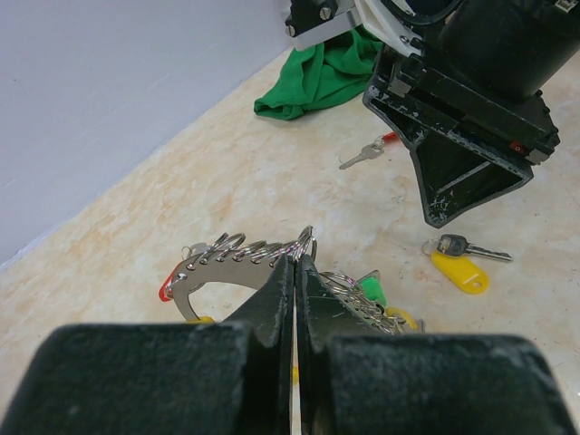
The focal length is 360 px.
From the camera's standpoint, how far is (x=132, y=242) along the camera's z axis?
0.438 m

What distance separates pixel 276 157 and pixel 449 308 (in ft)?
0.943

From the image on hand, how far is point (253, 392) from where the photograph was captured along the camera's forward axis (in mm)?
45

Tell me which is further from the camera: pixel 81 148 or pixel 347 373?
pixel 81 148

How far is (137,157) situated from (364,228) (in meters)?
0.434

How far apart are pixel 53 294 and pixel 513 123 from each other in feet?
1.600

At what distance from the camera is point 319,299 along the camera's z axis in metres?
0.100

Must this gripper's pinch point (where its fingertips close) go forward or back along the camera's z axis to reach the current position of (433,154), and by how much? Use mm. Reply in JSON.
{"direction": "forward", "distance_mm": 58}

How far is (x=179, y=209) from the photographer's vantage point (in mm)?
452

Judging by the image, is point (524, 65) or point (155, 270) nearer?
point (524, 65)

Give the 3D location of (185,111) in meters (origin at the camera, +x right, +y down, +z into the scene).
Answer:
(-0.193, -0.187, 0.622)

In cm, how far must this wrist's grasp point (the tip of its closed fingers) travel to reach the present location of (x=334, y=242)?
18.4

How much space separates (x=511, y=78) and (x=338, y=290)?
125 mm

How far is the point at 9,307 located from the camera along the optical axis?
0.433 metres

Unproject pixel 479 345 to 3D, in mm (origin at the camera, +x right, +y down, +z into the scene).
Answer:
(18, 12, 34)

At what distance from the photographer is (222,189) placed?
17.77 inches

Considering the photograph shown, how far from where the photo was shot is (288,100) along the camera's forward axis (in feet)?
1.564

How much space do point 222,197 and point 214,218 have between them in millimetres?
36

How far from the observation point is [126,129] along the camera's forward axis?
563 mm

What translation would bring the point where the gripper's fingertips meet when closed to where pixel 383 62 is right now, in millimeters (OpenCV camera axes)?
(45, -98, 30)

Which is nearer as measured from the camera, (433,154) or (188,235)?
(433,154)

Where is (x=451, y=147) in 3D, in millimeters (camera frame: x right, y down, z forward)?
(90, -40, 201)

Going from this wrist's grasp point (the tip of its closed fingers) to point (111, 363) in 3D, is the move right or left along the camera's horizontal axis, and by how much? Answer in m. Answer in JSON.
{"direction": "left", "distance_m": 0.018}

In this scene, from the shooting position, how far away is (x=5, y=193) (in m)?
0.482

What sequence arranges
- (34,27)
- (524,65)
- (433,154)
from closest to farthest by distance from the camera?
1. (524,65)
2. (433,154)
3. (34,27)

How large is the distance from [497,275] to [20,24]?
0.596 metres

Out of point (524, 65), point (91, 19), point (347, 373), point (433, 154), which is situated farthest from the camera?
point (91, 19)
